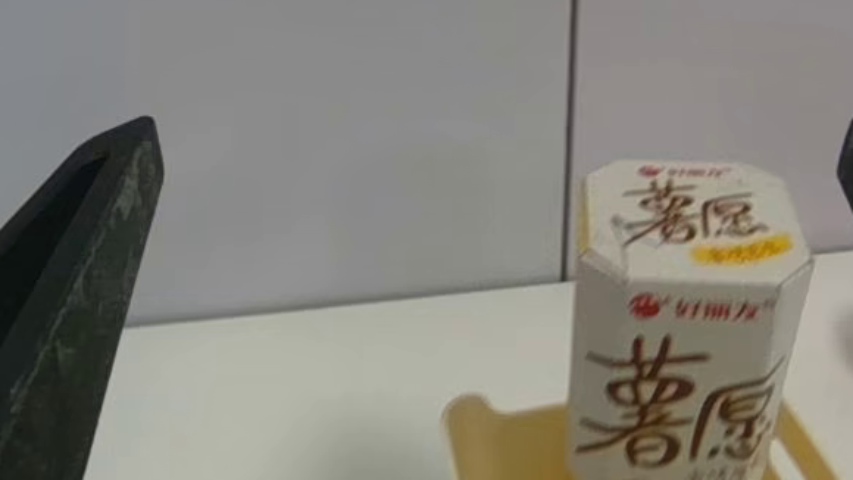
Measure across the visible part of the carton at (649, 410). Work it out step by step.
Real size: about 5.8 cm
Edge pixels: (568, 405), (775, 420)
Size in pixels = sqrt((775 - 568)^2 + (420 - 405)^2) = 208 px
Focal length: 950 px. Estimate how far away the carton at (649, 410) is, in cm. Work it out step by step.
Depth = focal length * real size / size in pixels = 950 * 5.8 / 208 = 26.5 cm
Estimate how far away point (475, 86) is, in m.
0.491
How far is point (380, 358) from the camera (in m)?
0.530
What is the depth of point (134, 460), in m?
0.482
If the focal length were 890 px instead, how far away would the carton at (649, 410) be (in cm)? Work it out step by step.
Depth = focal length * real size / size in pixels = 890 * 5.8 / 208 = 24.8 cm
